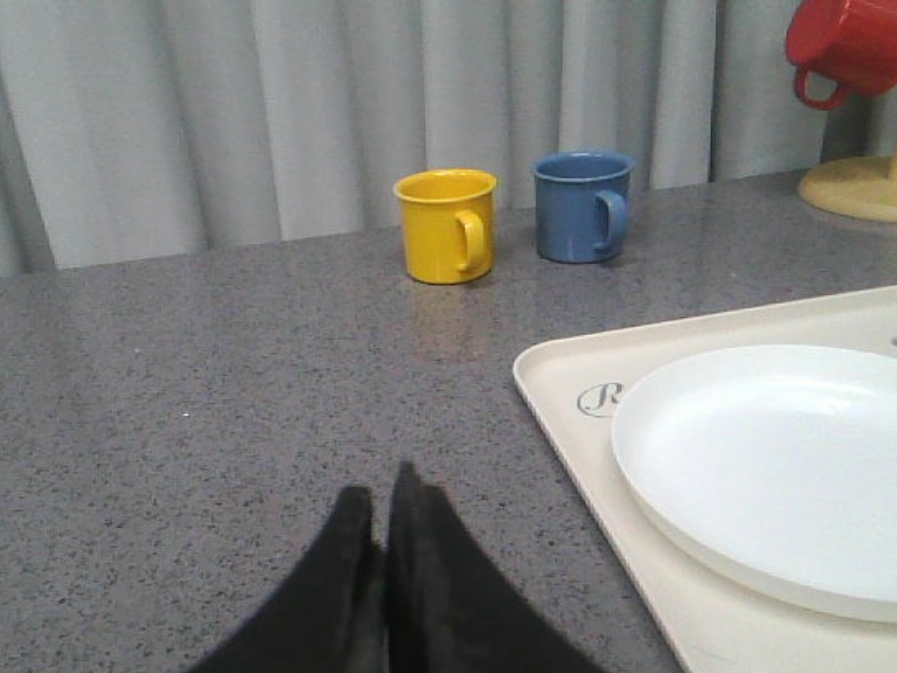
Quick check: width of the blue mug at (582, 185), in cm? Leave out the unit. 7.1
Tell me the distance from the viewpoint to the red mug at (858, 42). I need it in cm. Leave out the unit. 58.1
